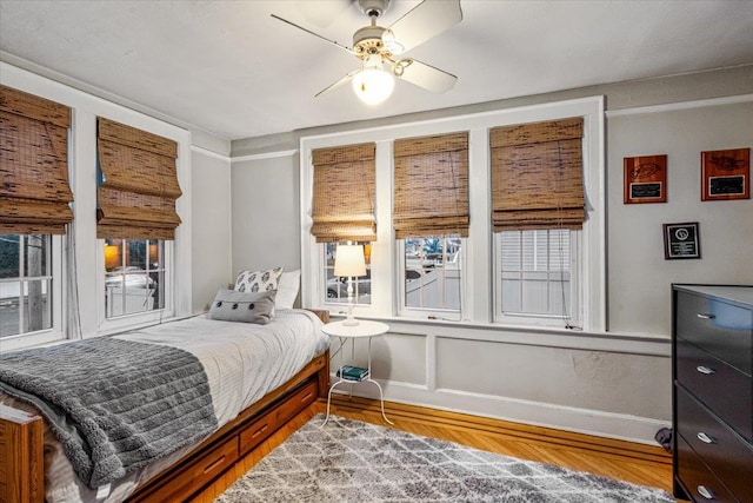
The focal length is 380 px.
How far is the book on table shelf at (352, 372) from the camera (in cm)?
303.3
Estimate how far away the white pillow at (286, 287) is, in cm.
349.0
